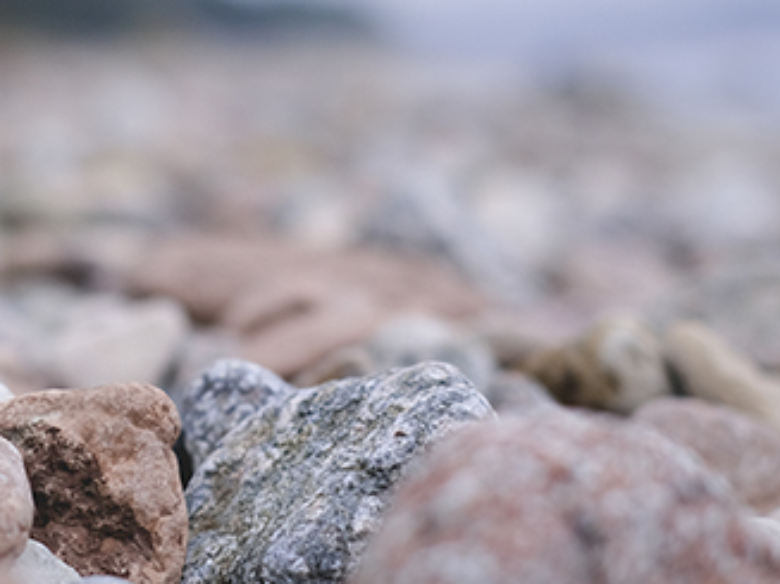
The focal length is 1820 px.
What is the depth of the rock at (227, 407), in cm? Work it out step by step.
Endpoints: (189, 472), (294, 388)
True span: about 3.5 cm
Apparent span = sqrt((294 - 189)^2 + (472 - 388)^2) = 134 px
Distance from the camera = focal length * true span / apparent span = 1820 * 3.5 / 134 = 47.5 cm
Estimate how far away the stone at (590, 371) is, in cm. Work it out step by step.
Endpoints: (551, 394), (657, 339)
True span: about 3.6 cm
Apparent span = sqrt((657 - 551)^2 + (394 - 339)^2) = 119 px
Distance from the camera = focal length * true span / apparent span = 1820 * 3.6 / 119 = 55.1 cm
